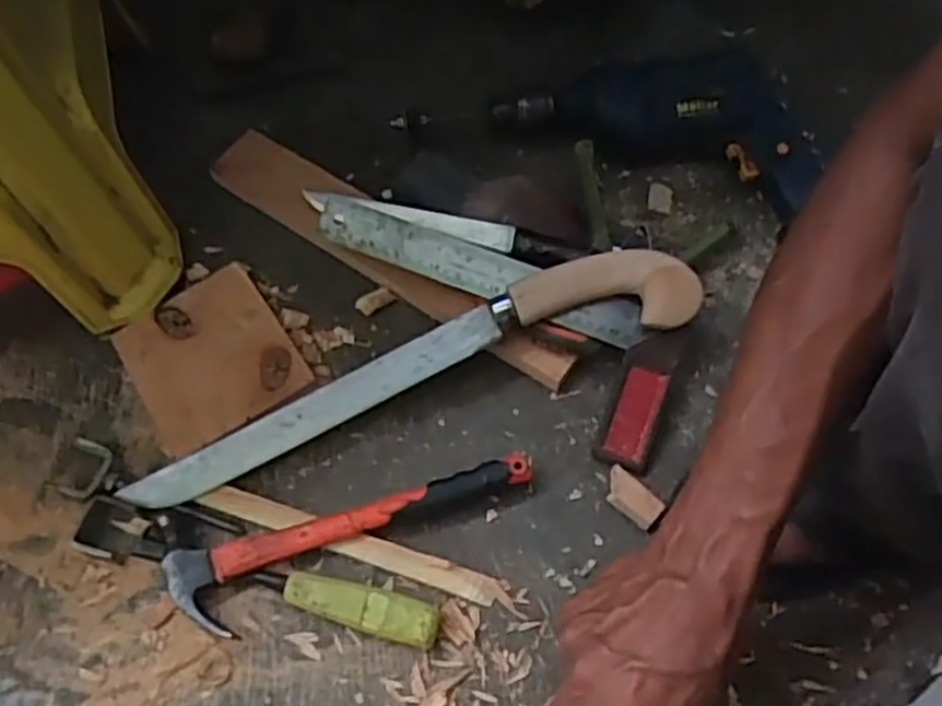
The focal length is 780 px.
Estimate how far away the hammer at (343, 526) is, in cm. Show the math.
Opposite edges: (166, 583), (533, 477)
Physical size parallel to the image plane: about 27.1 cm
Apparent size = sqrt((533 - 166)^2 + (583 - 477)^2) = 382 px
Distance = focal length * physical size / apparent size = 780 * 27.1 / 382 = 55.3 cm
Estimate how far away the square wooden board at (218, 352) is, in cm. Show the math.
Opposite edges: (141, 401), (278, 320)
Physical size parallel to the image plane: about 12.5 cm
Apparent size = sqrt((278 - 141)^2 + (401 - 320)^2) = 159 px
Distance = focal length * physical size / apparent size = 780 * 12.5 / 159 = 61.3 cm
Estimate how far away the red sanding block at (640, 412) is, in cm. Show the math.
Opposite edges: (649, 370), (620, 463)
Physical size parallel to the image plane: about 7.4 cm
Apparent size = sqrt((649 - 620)^2 + (463 - 370)^2) = 97 px
Distance = focal length * physical size / apparent size = 780 * 7.4 / 97 = 59.5 cm
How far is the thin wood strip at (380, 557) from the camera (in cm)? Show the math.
Opposite edges: (208, 493), (514, 603)
Physical size parallel to the image plane: about 23.3 cm
Apparent size = sqrt((514 - 208)^2 + (603 - 493)^2) = 325 px
Distance = focal length * physical size / apparent size = 780 * 23.3 / 325 = 55.9 cm
